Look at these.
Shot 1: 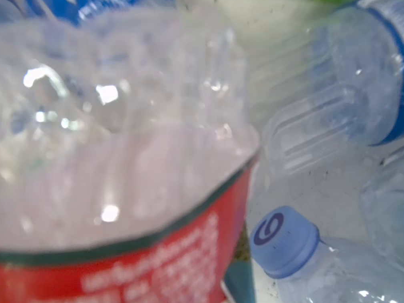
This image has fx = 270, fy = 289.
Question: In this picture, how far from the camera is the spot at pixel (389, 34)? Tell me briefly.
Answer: 119 mm, roughly.

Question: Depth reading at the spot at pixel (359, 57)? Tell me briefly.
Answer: Its depth is about 124 mm.

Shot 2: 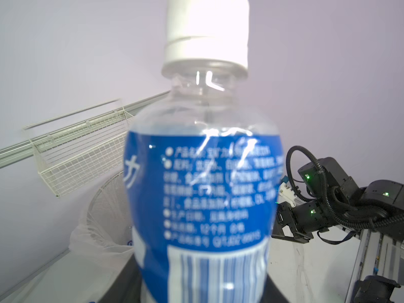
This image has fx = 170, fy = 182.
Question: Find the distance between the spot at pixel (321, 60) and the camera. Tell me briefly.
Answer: Around 525 mm.

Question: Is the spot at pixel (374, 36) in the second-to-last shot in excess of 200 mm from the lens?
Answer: No.

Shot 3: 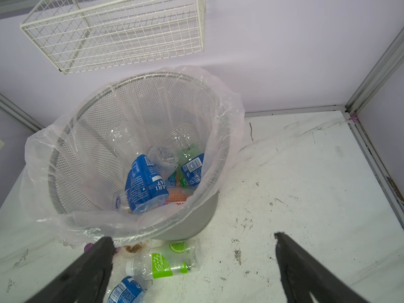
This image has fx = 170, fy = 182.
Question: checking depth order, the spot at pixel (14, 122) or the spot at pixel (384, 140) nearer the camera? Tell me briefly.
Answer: The spot at pixel (384, 140) sits closer.

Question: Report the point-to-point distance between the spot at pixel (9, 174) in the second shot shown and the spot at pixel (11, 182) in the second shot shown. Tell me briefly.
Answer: I'd say 22 mm.

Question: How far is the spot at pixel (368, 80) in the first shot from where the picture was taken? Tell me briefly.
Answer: Depth: 124 mm.

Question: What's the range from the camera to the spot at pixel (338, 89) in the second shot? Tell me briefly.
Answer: 529 mm or so.

